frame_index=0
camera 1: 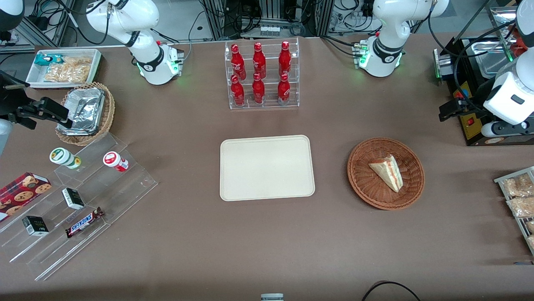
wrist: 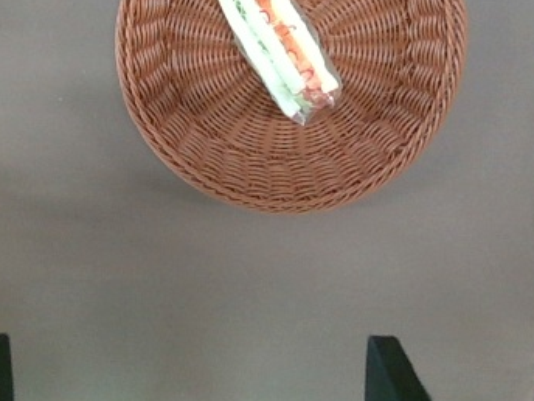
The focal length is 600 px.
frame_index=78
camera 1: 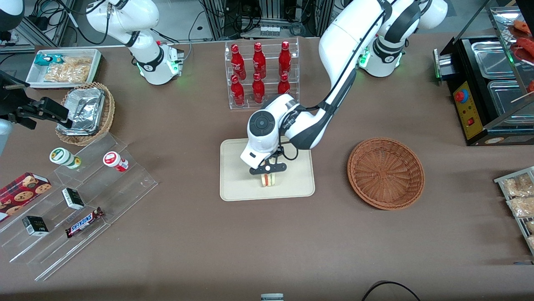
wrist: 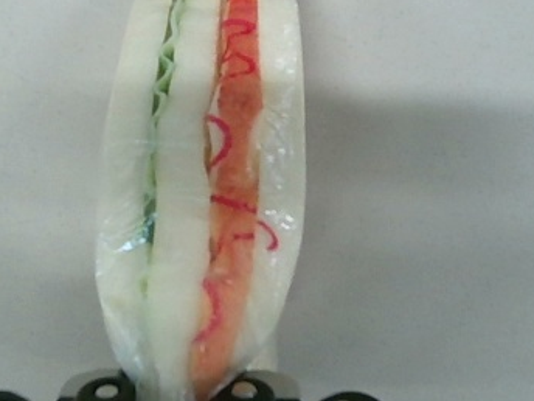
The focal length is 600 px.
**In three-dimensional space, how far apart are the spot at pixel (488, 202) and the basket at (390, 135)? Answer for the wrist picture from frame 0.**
0.142 meters

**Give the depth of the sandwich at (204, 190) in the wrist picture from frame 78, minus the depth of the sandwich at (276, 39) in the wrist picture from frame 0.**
-0.319 meters

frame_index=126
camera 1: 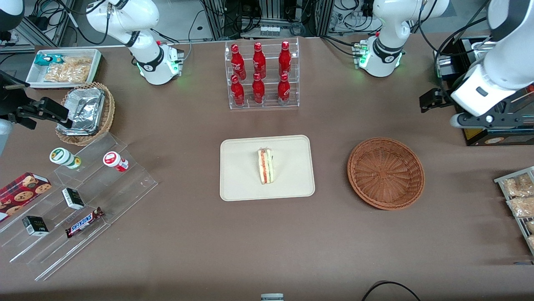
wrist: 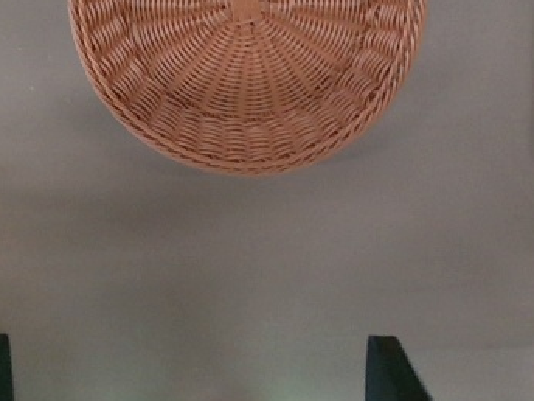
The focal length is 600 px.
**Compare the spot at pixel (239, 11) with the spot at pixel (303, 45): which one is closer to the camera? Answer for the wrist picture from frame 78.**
the spot at pixel (239, 11)

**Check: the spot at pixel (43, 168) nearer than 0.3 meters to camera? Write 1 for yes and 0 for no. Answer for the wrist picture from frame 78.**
1

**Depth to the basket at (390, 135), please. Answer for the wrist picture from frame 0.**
0.546 meters

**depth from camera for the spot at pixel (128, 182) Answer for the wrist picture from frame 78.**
0.134 meters

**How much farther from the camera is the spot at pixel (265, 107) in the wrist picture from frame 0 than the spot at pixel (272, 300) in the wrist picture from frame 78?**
0.424 meters

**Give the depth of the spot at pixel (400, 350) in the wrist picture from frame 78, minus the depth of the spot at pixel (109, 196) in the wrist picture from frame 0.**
-0.348 meters

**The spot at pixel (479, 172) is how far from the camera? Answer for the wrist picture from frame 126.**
0.600 meters

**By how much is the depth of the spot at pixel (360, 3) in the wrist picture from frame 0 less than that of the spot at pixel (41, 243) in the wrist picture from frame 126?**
0.105 meters

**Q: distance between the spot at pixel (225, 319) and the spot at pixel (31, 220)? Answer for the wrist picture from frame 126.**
0.231 meters

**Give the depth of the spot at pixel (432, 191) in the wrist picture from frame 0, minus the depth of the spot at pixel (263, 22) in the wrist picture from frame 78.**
0.451 meters

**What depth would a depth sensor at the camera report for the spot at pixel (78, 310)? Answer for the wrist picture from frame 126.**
0.659 meters

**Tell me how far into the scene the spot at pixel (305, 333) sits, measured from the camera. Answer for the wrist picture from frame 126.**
0.674 meters

